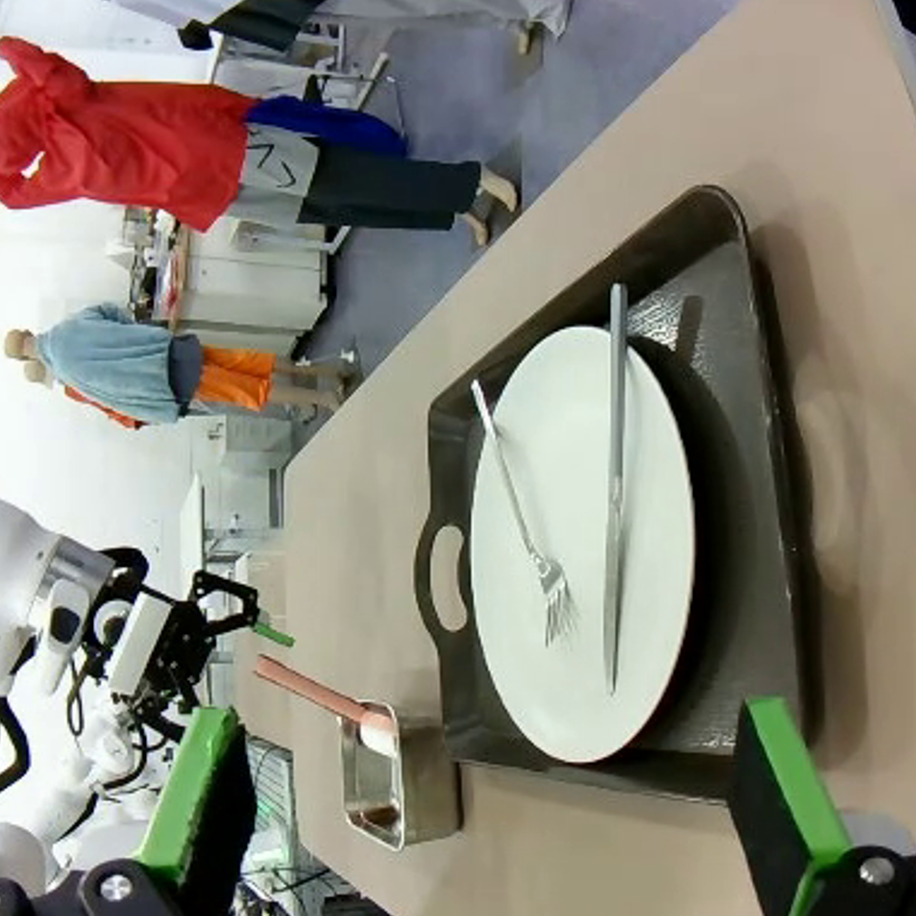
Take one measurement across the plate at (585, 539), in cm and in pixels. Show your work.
Actual size ≈ 25.4 cm
Edges: (570, 761), (593, 331)
Size in the image = √((593 - 570)² + (761 - 331)²) = 431 px
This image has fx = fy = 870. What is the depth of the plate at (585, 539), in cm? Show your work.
Distance from the camera = focal length · actual size / size in the image = 870 · 25.4 / 431 = 51.3 cm
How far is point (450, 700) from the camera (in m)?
0.682
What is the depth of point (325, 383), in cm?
365.8
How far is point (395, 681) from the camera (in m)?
0.859
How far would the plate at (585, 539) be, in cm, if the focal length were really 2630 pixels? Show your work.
Distance from the camera = focal length · actual size / size in the image = 2630 · 25.4 / 431 = 155.0 cm
